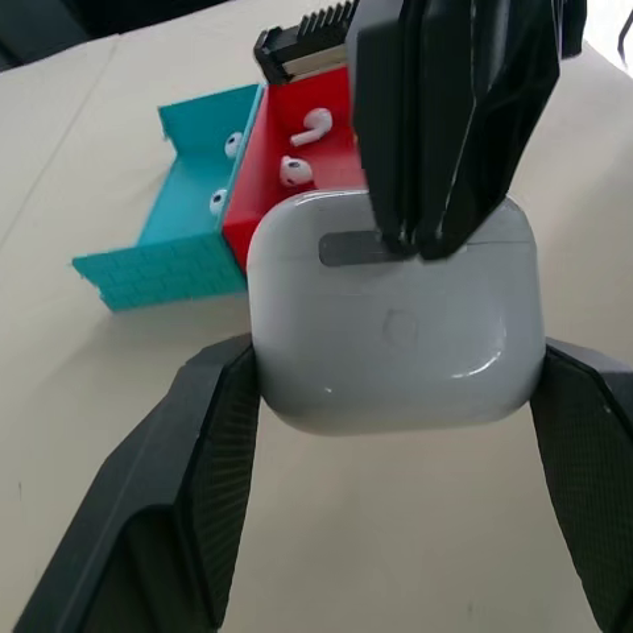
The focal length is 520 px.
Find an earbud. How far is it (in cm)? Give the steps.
Position in the image: (318, 119)
Opposite edges: (295, 145), (328, 112)
Apparent size = sqrt((328 - 295)**2 + (145 - 112)**2) = 47 px
True size ~ 3.3 cm
Depth = focal length * true size / apparent size = 520 * 3.3 / 47 = 36.5 cm
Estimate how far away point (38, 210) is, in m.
0.460
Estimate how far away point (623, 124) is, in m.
0.344
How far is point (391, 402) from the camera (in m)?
0.087
